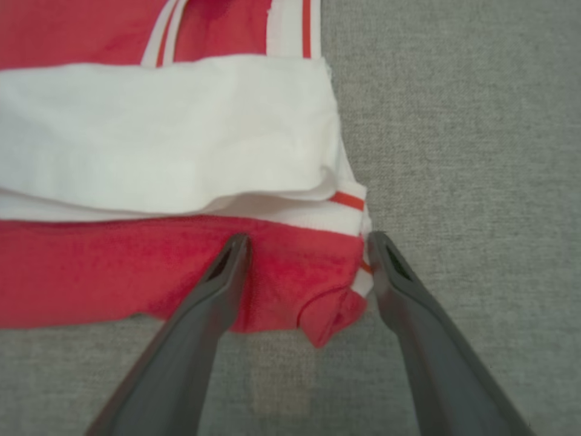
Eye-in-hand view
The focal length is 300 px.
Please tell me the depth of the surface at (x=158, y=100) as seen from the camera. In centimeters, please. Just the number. 9.5
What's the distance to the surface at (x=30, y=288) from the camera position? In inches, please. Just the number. 3.8
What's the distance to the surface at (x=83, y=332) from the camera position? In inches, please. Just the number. 3.8
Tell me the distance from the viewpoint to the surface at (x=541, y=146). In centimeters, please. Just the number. 10.6
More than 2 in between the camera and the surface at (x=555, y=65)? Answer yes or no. yes
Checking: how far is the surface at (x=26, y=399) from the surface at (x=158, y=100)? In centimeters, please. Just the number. 10.4
